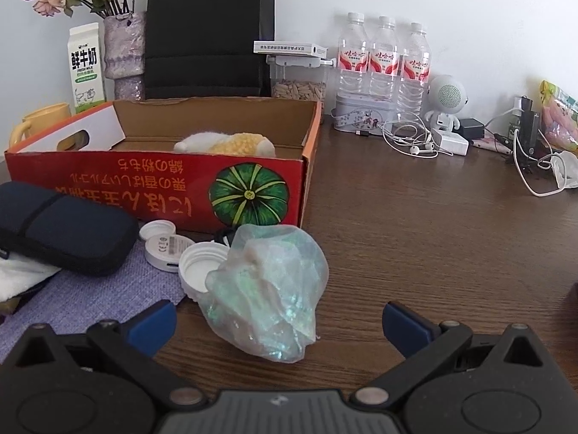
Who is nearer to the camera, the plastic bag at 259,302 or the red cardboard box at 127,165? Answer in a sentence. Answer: The nearer to the camera, of the plastic bag at 259,302 and the red cardboard box at 127,165, is the plastic bag.
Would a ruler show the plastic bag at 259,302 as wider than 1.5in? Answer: Yes
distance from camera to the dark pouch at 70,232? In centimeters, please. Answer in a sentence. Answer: Seen from the camera, the dark pouch at 70,232 lies at a depth of 16.9cm.
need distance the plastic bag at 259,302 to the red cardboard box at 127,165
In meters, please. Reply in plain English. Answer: Straight-line distance, the plastic bag at 259,302 to the red cardboard box at 127,165: 0.165m.
